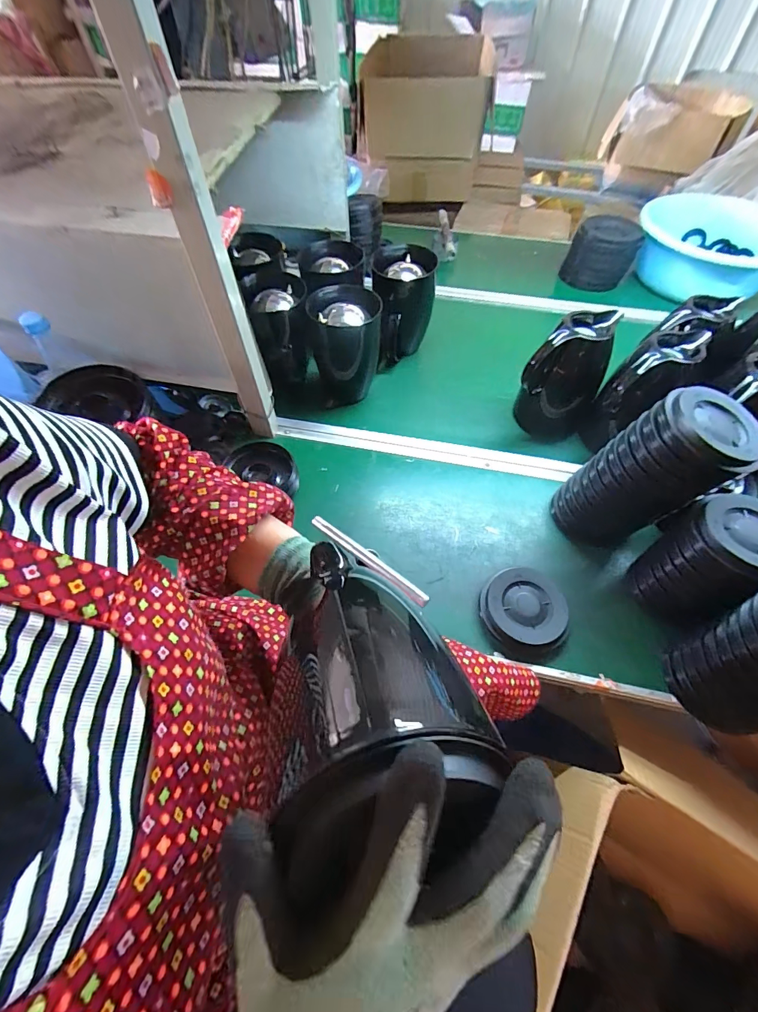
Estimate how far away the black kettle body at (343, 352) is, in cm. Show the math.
Endpoints: (343, 284), (343, 405)
Real size ~ 22.9 cm
Size in pixels = 405 - 284 = 121 px
Focal length ~ 400 px
Distance from the camera = focal length * real size / size in pixels = 400 * 22.9 / 121 = 75.7 cm
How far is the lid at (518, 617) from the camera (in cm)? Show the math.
Endpoints: (478, 611), (569, 611)
Real size ~ 12.8 cm
Size in pixels = 569 - 478 = 91 px
Distance from the camera = focal length * real size / size in pixels = 400 * 12.8 / 91 = 56.3 cm
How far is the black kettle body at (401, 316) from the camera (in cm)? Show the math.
Endpoints: (387, 245), (387, 370)
Real size ~ 25.7 cm
Size in pixels = 370 - 245 = 125 px
Distance from the camera = focal length * real size / size in pixels = 400 * 25.7 / 125 = 82.2 cm
